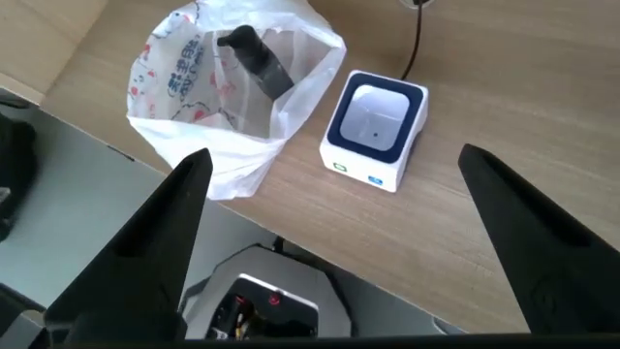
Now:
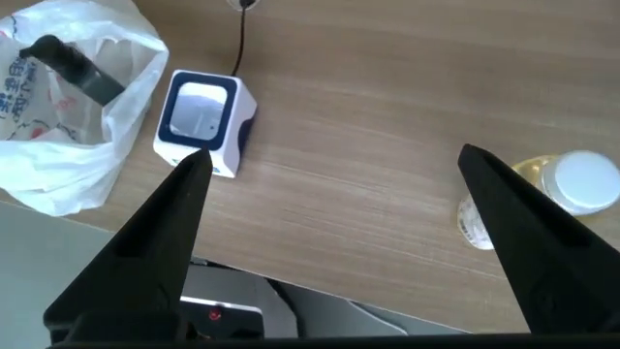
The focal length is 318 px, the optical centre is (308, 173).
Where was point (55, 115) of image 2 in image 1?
[218, 100]
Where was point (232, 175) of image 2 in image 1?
[393, 190]
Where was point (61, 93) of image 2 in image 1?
[225, 79]
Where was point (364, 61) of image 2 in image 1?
[563, 80]
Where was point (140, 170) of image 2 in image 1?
[291, 166]
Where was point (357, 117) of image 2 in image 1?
[549, 146]
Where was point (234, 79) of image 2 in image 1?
[419, 88]
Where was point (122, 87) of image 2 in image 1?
[292, 82]
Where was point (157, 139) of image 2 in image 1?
[325, 140]
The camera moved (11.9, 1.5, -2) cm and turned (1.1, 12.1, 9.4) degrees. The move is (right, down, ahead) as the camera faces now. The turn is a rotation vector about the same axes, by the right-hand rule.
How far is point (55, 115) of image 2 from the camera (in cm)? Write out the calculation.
Match in image 1: (218, 100)
Lens distortion: small
Without the rotation = (218, 100) rotated by (-1.1, -12.1, -9.4) degrees = (129, 123)
Shift in x = 129 − 55 = 74 px
Pixels from centre = 129 − 308 = -179 px
Depth = (focal length × move right − pixels from centre × move ahead) ÷ shift = (318 × 11.9 − (-179) × (-2)) ÷ 74 = (3784.2 − 358) ÷ 74 = 3426.2 ÷ 74 = 46.3 cm
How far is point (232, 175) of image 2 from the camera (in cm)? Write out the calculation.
Match in image 1: (393, 190)
Lens distortion: small
Without the rotation = (393, 190) rotated by (-1.1, -12.1, -9.4) degrees = (326, 187)
Shift in x = 326 − 232 = 94 px
Pixels from centre = 326 − 308 = 18 px
Depth = (focal length × move right − pixels from centre × move ahead) ÷ shift = (318 × 11.9 − 18 × (-2)) ÷ 94 = (3784.2 − (-36)) ÷ 94 = 3820.2 ÷ 94 = 40.6 cm
